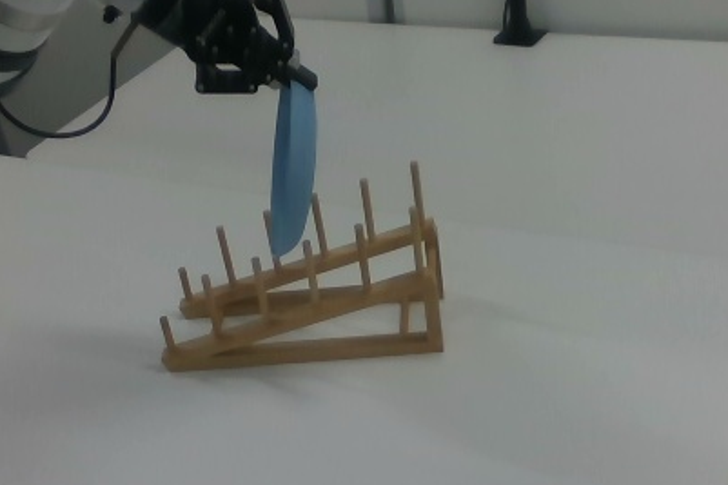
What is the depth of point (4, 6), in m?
0.847
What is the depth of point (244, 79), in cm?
104.0
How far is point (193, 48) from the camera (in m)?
1.016
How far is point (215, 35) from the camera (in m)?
1.008
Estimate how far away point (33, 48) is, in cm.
90.3
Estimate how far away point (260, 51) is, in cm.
101.6
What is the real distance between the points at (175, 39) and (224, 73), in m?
0.073
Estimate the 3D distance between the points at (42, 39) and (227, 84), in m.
0.195
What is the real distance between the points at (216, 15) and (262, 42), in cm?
4.7
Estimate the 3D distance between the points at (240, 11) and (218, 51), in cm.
4.3
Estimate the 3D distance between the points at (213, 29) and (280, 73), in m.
0.076
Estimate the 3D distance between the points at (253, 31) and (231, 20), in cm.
2.4
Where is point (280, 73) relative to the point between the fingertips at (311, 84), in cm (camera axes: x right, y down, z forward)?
-2.8, -0.7, -2.1
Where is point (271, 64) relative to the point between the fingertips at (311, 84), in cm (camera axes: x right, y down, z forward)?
-3.7, -1.6, -1.8
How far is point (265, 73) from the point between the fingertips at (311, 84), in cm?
4.9
